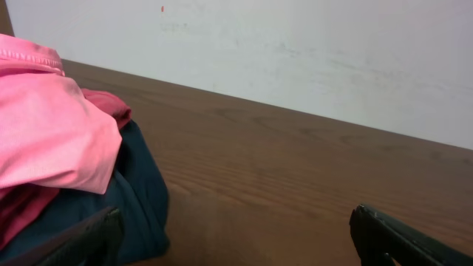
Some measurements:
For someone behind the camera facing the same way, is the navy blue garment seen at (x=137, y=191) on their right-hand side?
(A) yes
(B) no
(B) no
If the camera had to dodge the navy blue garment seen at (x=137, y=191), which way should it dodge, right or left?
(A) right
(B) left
(A) right
